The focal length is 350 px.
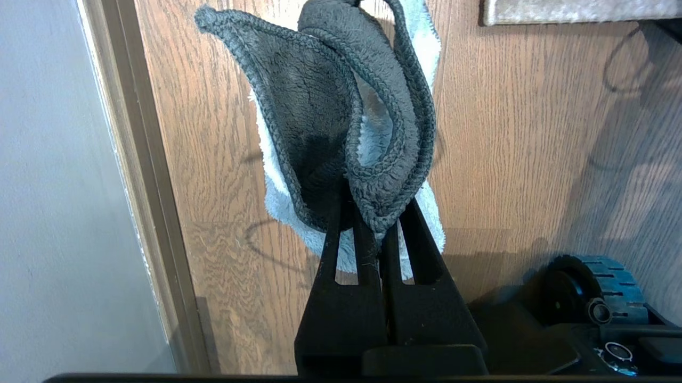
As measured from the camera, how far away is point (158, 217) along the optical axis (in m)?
0.479

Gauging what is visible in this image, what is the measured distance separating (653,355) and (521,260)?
216 mm

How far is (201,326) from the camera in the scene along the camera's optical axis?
0.625m

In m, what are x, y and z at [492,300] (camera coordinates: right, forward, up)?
(0.251, 0.580, -0.178)

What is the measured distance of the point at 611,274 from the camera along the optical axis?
17.32 inches

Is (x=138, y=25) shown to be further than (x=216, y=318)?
No

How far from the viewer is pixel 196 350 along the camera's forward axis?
0.615 m

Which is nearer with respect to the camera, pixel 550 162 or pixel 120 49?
pixel 120 49

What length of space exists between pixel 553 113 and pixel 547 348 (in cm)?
29.0

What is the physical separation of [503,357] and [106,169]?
0.511m

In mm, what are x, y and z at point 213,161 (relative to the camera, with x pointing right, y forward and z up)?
(-182, 489, 47)

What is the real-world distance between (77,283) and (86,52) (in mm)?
243

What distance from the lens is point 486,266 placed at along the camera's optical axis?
552 mm

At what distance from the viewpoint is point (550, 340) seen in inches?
14.78

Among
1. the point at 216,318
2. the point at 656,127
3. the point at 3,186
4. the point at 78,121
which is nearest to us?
the point at 3,186

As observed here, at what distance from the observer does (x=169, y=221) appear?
1.665 feet

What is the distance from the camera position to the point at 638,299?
1.370ft
